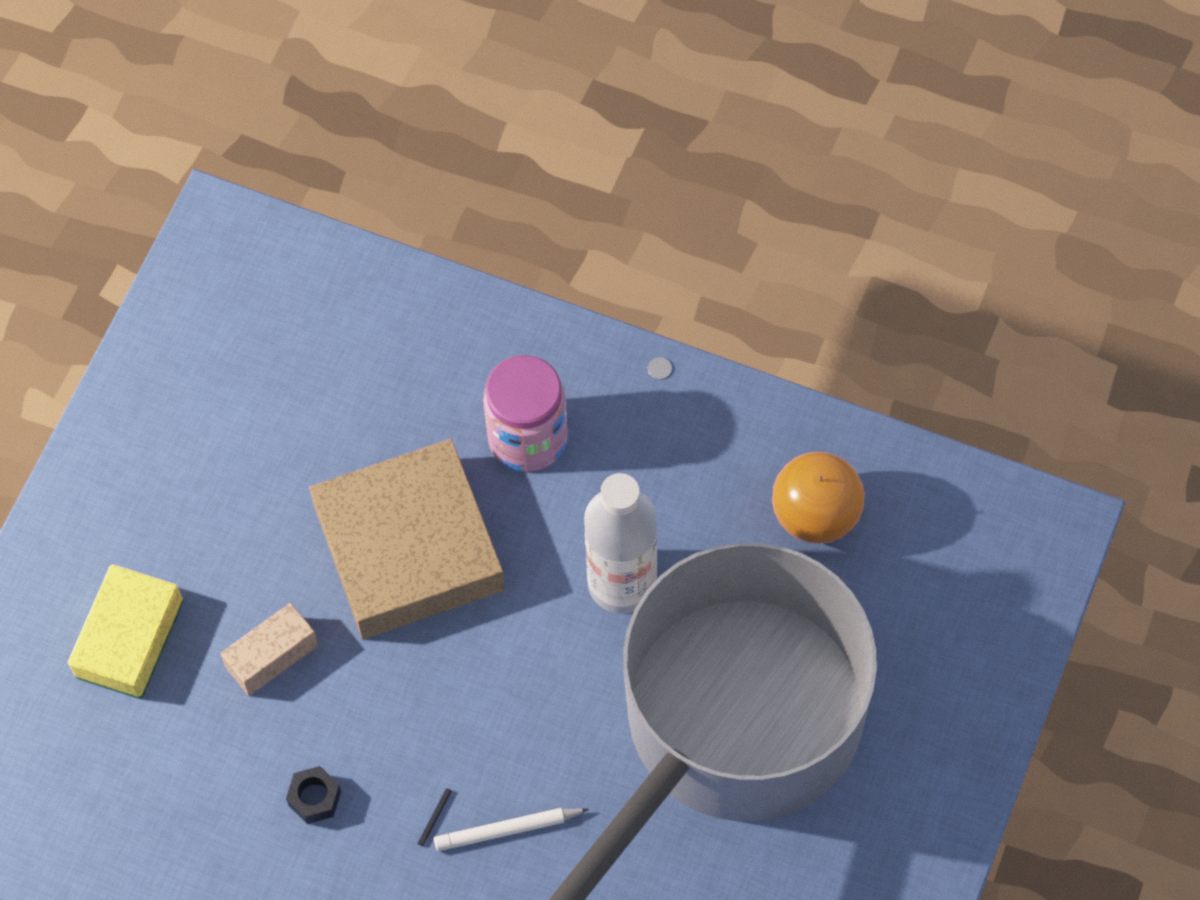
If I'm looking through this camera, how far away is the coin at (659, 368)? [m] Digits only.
2.64

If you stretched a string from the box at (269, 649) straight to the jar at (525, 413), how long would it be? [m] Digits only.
0.29

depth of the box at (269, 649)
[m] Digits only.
2.50

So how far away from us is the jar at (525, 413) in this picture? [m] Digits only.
2.52

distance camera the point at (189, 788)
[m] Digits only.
2.49

